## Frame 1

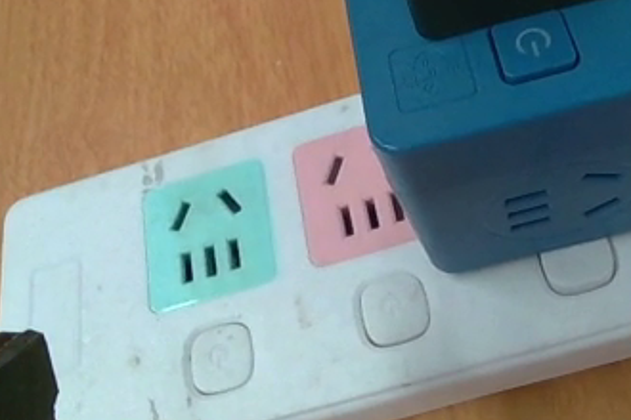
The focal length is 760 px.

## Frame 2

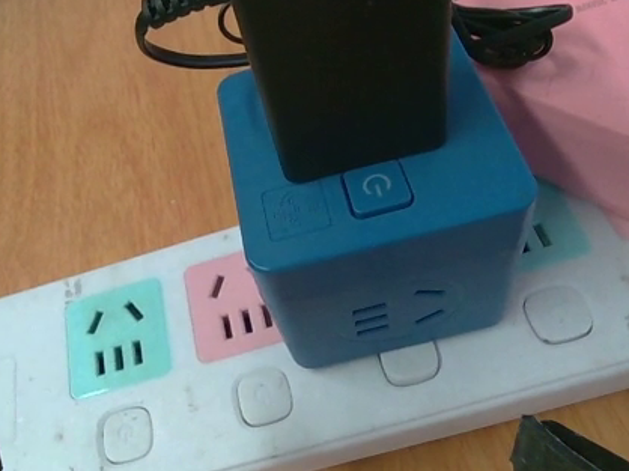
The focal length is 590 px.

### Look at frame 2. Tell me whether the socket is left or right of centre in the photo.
Left

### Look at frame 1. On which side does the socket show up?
Left

